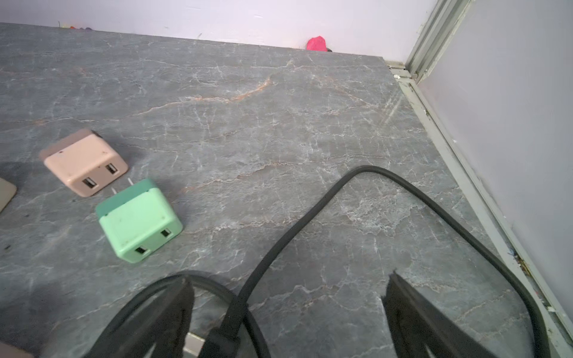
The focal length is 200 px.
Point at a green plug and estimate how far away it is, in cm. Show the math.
Pixel: (140, 223)
Opposite edges: (119, 192), (155, 250)
Size in pixels = √((155 - 119)² + (250 - 192)²) = 68 px
Physical size ≈ 4.9 cm
Distance from the camera = focal length × physical size / size in pixels = 200 × 4.9 / 68 = 14.4 cm
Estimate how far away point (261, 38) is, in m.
0.357
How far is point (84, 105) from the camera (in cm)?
23.8
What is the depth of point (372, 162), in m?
0.236
